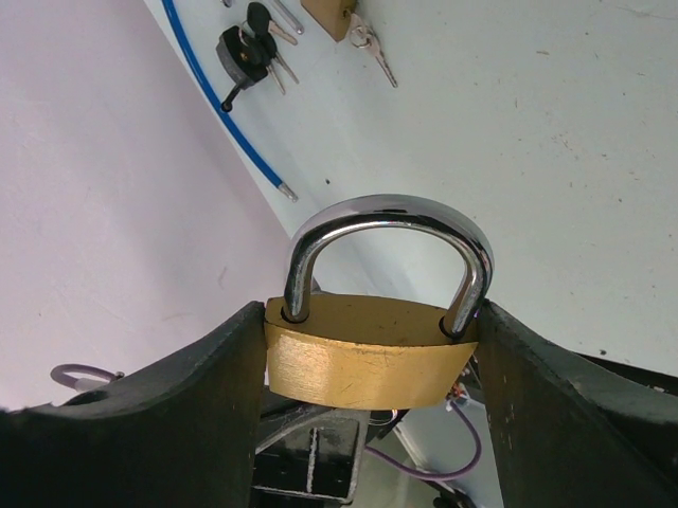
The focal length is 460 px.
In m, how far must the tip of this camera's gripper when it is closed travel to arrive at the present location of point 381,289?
0.46

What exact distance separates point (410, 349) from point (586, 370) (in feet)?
0.18

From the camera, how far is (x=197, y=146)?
0.76m

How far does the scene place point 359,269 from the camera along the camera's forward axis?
625 mm

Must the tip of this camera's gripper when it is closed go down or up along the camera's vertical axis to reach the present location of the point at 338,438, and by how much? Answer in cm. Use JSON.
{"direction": "down", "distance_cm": 7.0}

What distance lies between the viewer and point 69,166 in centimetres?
67.8

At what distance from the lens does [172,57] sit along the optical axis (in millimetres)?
730

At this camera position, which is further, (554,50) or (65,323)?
(65,323)

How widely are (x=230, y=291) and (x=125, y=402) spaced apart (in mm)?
743

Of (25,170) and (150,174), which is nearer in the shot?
(25,170)

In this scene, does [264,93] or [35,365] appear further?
[35,365]

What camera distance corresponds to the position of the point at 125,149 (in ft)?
2.33

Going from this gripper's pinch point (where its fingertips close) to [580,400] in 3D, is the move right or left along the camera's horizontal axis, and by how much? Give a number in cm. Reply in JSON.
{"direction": "right", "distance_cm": 2.5}

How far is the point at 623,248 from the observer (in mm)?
276

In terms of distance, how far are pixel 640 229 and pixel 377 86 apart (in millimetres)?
224

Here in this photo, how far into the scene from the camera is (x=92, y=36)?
681mm

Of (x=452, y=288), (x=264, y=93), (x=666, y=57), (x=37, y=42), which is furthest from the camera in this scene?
(x=37, y=42)

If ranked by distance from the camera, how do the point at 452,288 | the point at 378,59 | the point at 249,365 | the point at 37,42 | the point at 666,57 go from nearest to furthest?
the point at 249,365 → the point at 666,57 → the point at 378,59 → the point at 452,288 → the point at 37,42

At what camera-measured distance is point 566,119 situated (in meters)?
0.26

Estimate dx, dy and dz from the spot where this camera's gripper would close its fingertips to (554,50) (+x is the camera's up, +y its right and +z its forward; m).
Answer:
(0.129, 0.105, 0.089)

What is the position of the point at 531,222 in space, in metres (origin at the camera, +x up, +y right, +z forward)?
(0.023, 0.142, 0.326)

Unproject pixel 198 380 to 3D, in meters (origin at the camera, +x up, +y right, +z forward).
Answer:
(-0.023, -0.025, 0.085)

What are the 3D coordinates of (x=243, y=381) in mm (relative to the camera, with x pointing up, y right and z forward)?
(-30, -22, 107)

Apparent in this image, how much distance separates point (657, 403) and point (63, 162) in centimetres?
76.6

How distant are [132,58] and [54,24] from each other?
0.10 metres

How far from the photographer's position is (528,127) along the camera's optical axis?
0.28m

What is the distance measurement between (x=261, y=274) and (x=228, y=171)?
0.606ft
